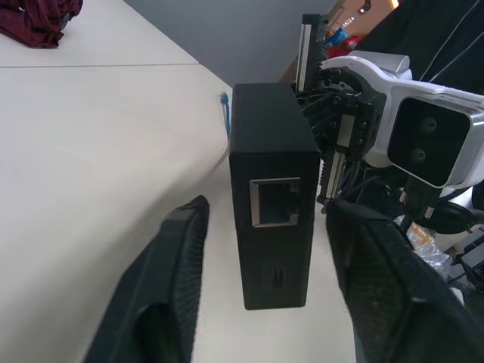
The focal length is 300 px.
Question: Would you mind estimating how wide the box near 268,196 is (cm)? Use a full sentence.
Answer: To fit around the box near 268,196, the fingers should spread 2.4 cm.

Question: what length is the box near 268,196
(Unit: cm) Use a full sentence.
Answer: The physical length of the box near 268,196 comes to roughly 8.8 cm.

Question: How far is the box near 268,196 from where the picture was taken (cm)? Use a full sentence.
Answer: The box near 268,196 sits 8.7 cm from the camera.

